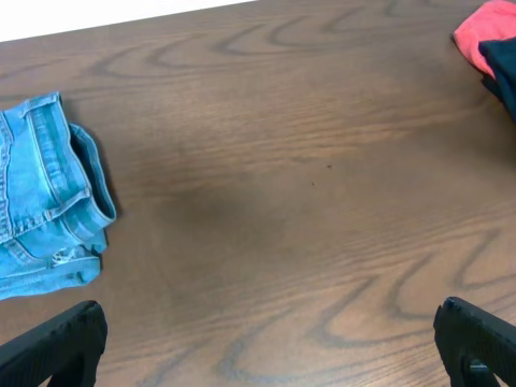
does the gripper need to shift left to line up with the denim at (22, 210)
(Y/N) -> Y
What is the forward (approach-axis) distance from the jaw tips to the denim at (22, 210) in centimetres? Number only. -> 25
